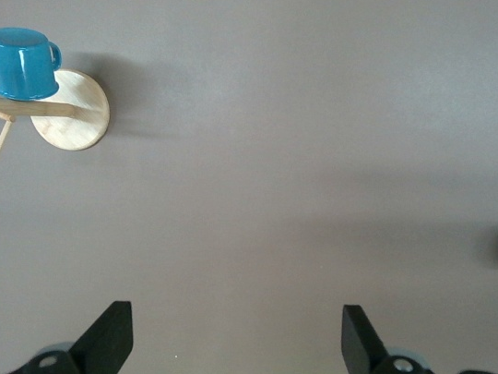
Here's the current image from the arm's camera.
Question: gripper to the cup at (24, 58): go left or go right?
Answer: Left

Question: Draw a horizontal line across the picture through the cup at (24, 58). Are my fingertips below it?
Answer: Yes

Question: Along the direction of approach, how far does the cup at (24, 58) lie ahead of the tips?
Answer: 29 cm

